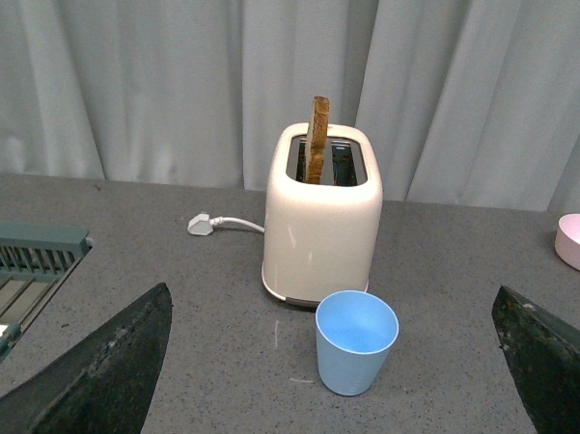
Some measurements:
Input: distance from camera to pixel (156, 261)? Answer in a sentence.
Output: I'd say 54.5cm.
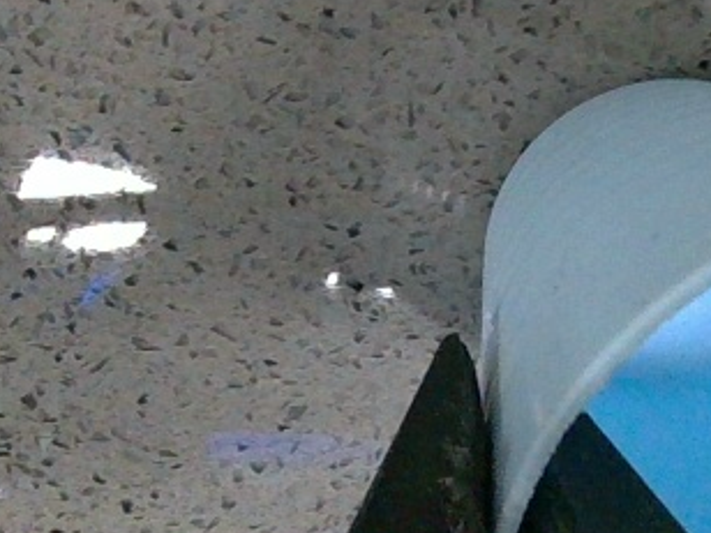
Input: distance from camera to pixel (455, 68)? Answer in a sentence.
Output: I'd say 14.5cm.
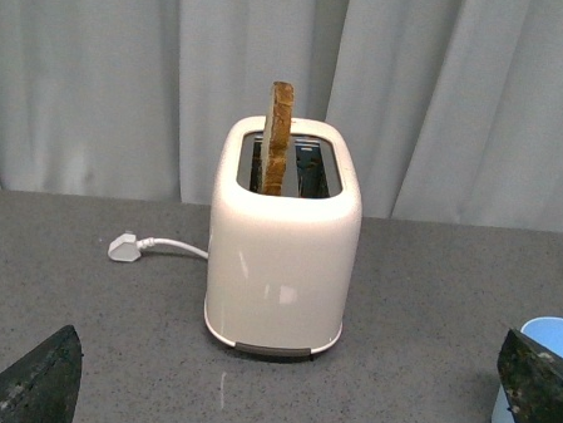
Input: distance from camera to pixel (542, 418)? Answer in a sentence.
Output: I'd say 8.7cm.
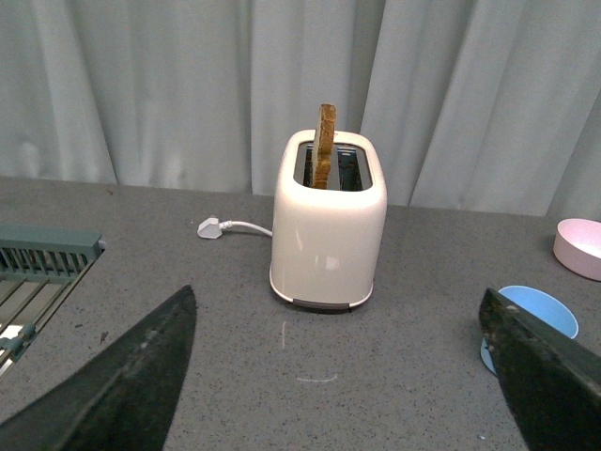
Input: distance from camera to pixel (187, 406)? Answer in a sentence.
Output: I'd say 36.3cm.
